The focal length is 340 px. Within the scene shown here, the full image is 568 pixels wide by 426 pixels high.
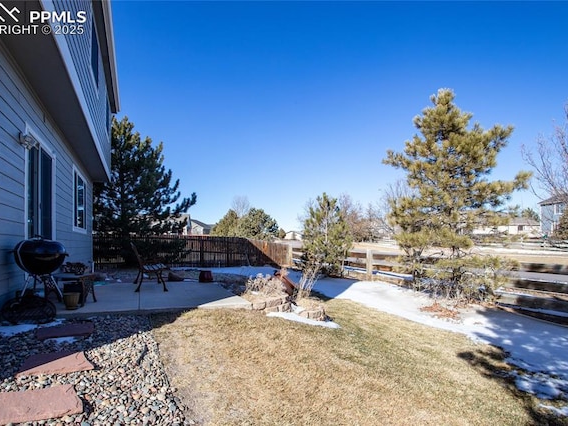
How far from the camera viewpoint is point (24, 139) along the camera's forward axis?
418 centimetres

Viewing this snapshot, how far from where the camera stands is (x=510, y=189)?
22.2 ft

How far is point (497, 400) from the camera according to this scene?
10.5 ft

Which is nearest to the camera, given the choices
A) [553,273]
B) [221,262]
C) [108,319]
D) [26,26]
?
[26,26]

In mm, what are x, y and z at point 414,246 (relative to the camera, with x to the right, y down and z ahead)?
(2889, 744, 7554)

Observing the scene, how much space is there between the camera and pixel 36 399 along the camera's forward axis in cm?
208

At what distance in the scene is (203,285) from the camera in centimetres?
690

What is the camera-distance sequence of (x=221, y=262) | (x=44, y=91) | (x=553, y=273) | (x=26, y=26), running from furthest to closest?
1. (x=221, y=262)
2. (x=553, y=273)
3. (x=44, y=91)
4. (x=26, y=26)

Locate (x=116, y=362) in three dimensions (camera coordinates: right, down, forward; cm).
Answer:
(-138, 123, 278)

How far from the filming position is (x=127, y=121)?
12.6m

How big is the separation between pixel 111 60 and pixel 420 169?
813 cm

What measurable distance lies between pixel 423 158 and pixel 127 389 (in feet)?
24.3

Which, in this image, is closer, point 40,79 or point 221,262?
point 40,79

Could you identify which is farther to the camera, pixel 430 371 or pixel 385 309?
pixel 385 309

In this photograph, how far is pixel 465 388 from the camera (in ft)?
11.1

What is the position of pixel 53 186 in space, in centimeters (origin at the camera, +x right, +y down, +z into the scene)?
(-397, -45, 581)

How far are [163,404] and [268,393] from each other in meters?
0.79

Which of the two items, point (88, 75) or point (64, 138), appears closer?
point (88, 75)

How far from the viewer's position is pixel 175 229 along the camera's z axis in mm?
12916

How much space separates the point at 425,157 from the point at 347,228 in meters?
3.94

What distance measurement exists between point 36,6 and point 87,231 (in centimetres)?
792

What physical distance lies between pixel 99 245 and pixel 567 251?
12831 millimetres

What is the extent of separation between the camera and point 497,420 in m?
2.78
